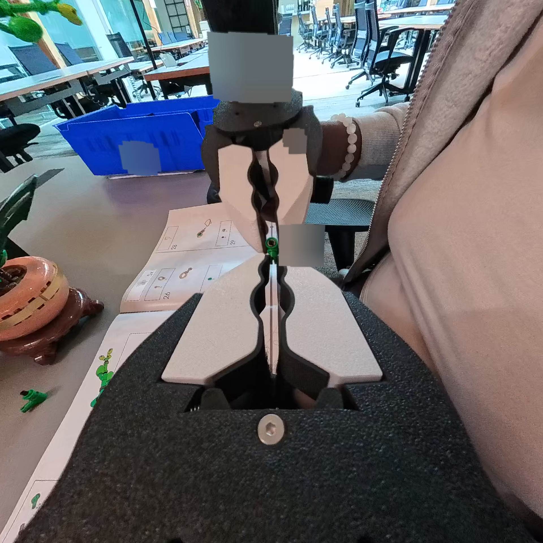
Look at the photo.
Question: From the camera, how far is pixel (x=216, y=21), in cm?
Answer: 14.1 cm

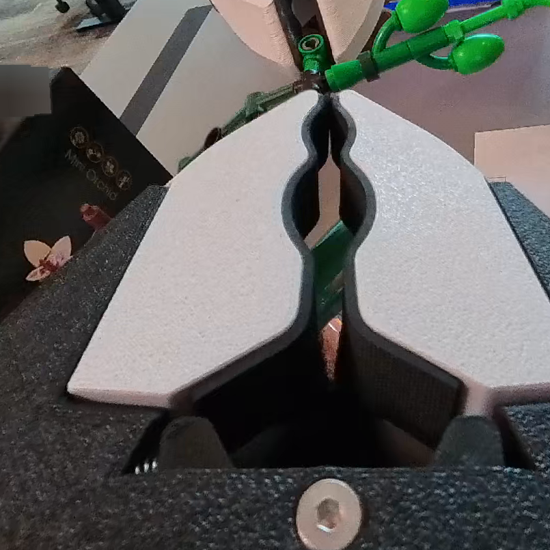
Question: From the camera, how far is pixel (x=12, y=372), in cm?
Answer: 7.5 cm

